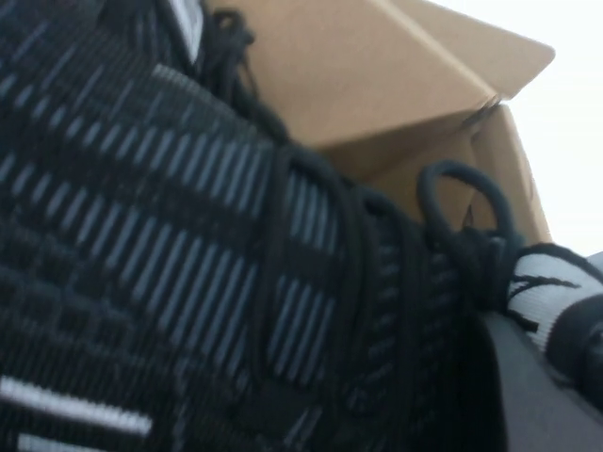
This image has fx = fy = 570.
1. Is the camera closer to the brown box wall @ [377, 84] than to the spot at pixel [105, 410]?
no
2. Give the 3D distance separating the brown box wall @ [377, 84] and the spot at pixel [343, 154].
41 millimeters
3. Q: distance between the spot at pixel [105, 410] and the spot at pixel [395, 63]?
218 millimeters
